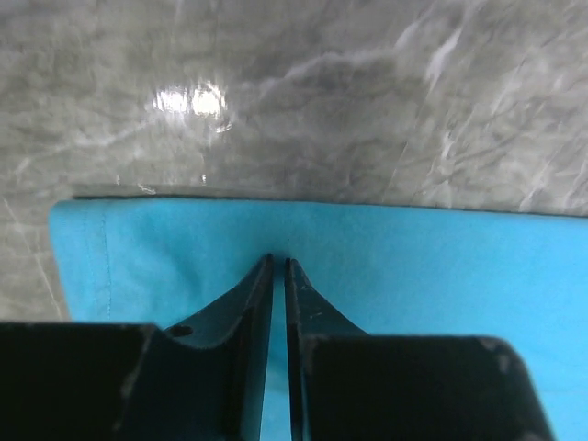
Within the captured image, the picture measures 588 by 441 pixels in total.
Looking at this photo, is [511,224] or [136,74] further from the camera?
[511,224]

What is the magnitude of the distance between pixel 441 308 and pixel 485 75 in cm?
10.1

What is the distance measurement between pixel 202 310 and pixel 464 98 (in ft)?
0.41

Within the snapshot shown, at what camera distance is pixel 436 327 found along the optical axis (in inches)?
6.66

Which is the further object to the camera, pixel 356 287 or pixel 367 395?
pixel 356 287

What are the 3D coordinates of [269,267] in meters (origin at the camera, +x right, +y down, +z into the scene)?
(-0.009, 0.017, 0.139)

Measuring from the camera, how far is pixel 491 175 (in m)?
0.15

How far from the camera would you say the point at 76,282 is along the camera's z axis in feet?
0.48

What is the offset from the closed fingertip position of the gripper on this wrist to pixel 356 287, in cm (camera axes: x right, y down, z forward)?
(3.4, 1.1, 0.9)

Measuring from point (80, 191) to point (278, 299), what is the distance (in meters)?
0.09

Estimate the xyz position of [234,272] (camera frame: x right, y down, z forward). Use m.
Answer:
(-0.024, 0.021, 0.151)

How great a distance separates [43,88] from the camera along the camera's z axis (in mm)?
126

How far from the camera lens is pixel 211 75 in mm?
129

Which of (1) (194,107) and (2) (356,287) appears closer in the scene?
(1) (194,107)

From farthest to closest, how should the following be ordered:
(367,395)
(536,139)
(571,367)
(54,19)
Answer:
(571,367), (536,139), (54,19), (367,395)

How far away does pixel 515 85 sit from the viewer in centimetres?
14.0

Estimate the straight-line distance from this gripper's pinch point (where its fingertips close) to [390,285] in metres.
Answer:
0.05

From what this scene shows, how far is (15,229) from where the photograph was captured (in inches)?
5.52

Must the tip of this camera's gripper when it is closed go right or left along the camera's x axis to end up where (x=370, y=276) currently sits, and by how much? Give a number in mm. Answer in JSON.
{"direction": "right", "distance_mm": 40}

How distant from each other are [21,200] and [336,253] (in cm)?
12.6

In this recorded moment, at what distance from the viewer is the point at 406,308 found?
164 mm

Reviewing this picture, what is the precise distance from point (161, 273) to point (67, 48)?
0.09 meters

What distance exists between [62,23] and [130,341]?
13.0 cm

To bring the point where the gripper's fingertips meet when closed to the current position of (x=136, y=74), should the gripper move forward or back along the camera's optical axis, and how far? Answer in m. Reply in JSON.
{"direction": "back", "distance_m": 0.022}

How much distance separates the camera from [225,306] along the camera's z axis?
0.305 feet

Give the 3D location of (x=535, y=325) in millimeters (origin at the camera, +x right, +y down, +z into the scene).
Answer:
(118, 50, 174)

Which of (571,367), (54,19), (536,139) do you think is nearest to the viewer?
(54,19)
